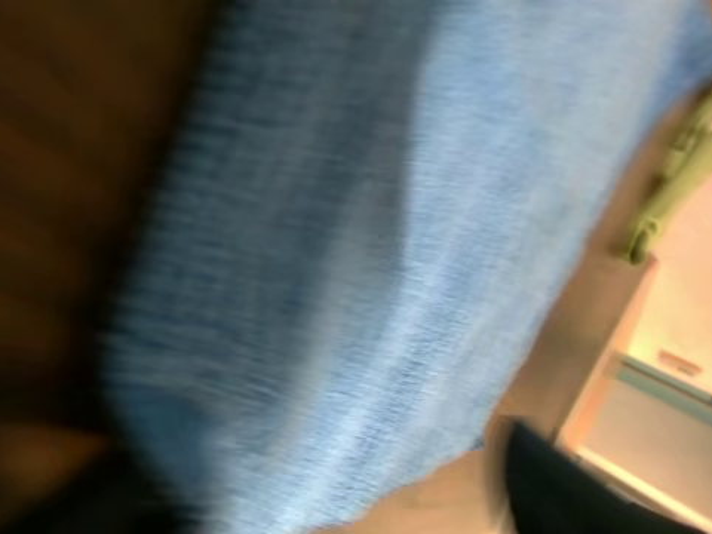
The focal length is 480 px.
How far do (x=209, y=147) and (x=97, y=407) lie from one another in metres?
0.049

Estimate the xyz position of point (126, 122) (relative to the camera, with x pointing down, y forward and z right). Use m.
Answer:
(-0.020, 0.063, -0.031)

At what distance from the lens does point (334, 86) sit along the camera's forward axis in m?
0.087

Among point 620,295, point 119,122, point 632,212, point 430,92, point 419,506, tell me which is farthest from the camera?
point 620,295

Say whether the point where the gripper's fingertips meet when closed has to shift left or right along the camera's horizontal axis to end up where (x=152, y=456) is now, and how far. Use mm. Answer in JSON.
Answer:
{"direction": "left", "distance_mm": 29}

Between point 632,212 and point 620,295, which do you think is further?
point 620,295

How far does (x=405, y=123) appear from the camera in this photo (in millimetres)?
105

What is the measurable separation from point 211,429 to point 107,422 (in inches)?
0.79

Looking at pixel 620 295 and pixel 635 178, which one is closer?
pixel 635 178

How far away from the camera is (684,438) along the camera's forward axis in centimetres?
244.1

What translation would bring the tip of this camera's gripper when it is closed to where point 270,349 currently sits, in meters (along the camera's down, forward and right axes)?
(-0.017, 0.004, -0.012)

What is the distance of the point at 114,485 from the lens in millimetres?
66

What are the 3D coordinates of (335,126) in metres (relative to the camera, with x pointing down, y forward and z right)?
(-0.026, 0.091, -0.004)

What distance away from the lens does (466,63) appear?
0.370ft

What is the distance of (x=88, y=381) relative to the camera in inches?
3.06

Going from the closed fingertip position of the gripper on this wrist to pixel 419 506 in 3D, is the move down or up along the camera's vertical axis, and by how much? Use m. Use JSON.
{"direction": "down", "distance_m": 0.117}

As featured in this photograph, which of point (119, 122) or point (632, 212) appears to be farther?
point (632, 212)

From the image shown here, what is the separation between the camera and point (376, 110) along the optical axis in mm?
97

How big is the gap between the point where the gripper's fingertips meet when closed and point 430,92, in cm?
7.7

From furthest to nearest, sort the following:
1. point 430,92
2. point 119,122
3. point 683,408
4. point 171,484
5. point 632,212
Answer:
point 683,408
point 632,212
point 430,92
point 171,484
point 119,122

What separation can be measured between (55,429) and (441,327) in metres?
0.112

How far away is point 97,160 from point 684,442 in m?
3.022

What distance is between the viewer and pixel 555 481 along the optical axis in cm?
7.0

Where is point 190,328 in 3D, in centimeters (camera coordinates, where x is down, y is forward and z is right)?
(1.1, 8.5, -3.0)

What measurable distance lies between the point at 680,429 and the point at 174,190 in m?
3.011

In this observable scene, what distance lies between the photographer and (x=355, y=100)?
92 millimetres
